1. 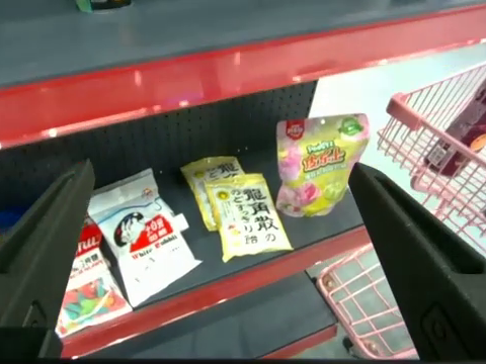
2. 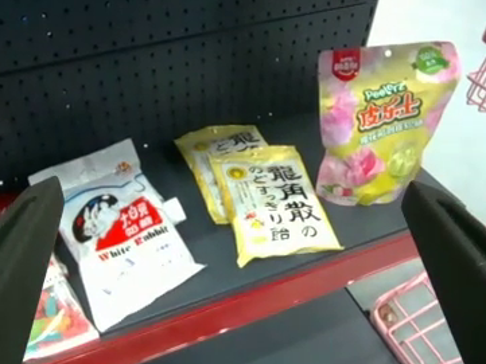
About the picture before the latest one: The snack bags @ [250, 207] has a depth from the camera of 25.6 in.
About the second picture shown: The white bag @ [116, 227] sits 20.3 in from the camera.
